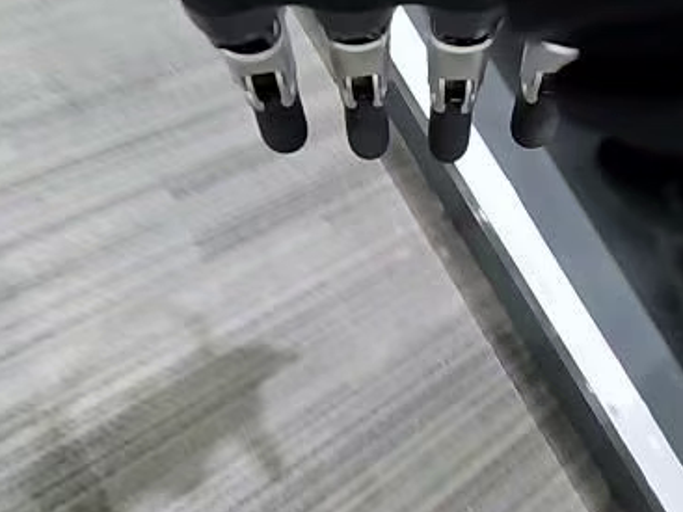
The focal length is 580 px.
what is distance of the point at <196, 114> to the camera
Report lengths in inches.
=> 25.7
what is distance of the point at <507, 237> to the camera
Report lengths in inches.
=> 20.7
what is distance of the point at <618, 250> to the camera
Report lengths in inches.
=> 21.5
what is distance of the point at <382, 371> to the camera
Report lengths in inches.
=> 24.7
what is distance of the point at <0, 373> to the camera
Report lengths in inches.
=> 22.3
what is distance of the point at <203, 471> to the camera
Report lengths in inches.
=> 22.6
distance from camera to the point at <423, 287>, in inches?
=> 25.9
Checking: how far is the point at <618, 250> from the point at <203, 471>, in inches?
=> 17.7
